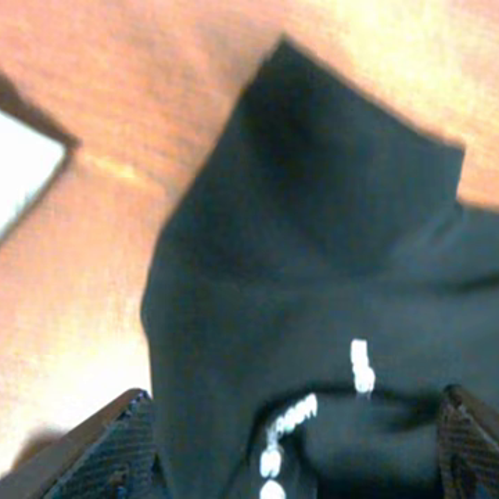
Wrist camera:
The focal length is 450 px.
Left or right of the claw is the white lettering at x=361, y=366?
right
How far past the fingertips, in the pointing direction, is the white lettering at x=361, y=366 (inches)?
5.2 inches
